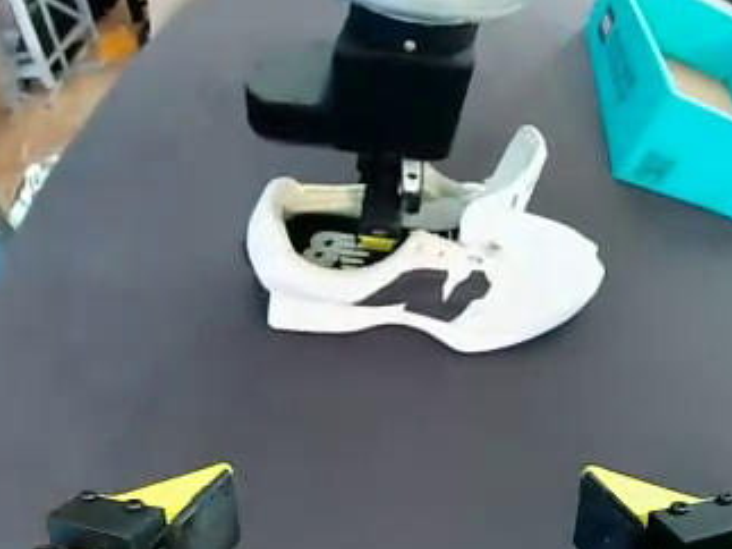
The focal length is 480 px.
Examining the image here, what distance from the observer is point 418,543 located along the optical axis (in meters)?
0.31

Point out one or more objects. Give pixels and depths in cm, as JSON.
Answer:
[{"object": "shoe", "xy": [443, 280], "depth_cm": 33.1}]

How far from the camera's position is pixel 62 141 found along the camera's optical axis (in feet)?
5.03

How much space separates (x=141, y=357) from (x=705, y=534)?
399 millimetres

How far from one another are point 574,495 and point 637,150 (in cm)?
35.8

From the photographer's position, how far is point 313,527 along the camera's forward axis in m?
0.31

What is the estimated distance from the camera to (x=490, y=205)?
0.28m

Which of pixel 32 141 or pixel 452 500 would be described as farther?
pixel 32 141

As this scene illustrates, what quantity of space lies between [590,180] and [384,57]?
380 mm

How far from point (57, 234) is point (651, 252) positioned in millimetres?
625

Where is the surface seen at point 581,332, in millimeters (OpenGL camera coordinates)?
(192, -50, -394)

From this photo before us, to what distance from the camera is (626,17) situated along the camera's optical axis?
48.3cm

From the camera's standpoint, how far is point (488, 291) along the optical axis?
0.35m

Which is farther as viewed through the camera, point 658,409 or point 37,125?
point 37,125

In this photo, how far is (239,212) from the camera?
442 mm

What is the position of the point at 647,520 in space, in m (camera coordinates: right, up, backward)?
(0.052, -0.046, -0.069)

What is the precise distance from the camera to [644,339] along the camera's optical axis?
39.2 cm

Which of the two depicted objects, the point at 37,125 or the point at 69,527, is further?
the point at 37,125
